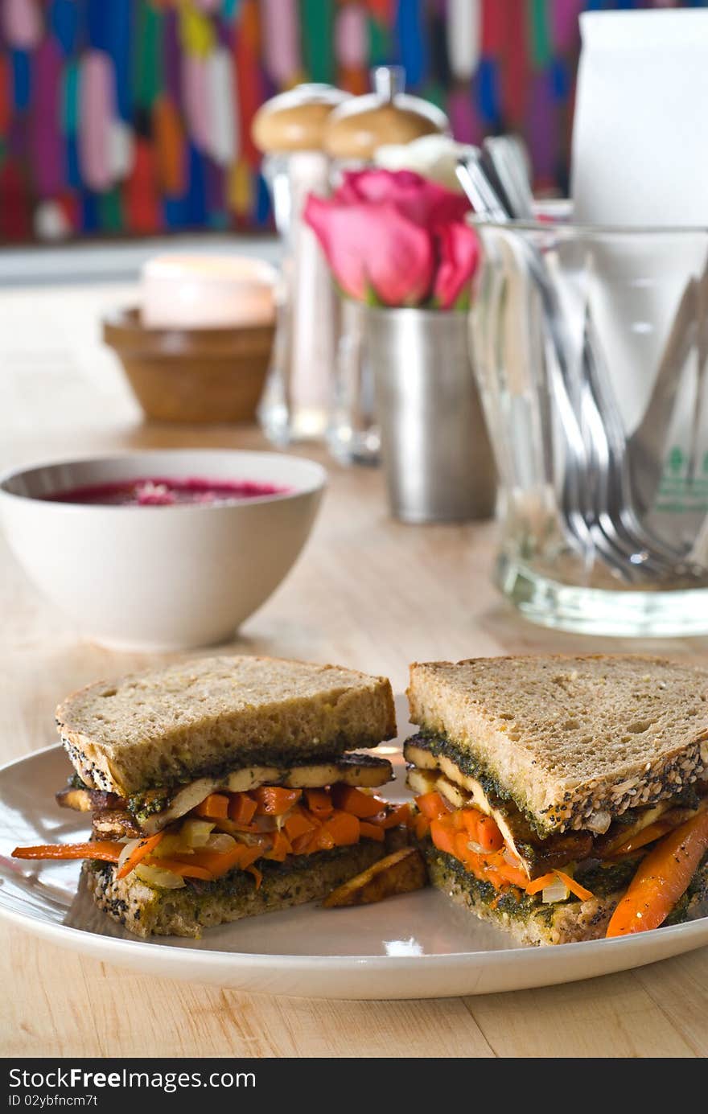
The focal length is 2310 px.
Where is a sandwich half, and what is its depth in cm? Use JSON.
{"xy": [224, 787], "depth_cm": 65.3}
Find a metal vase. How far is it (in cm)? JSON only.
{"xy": [430, 417], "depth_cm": 97.7}
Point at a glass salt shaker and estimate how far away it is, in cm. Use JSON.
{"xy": [300, 265], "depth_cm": 114.4}
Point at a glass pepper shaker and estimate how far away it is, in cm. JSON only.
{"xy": [359, 153], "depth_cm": 108.4}
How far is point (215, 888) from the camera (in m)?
0.638
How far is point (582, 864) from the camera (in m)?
0.619
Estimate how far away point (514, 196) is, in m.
0.853
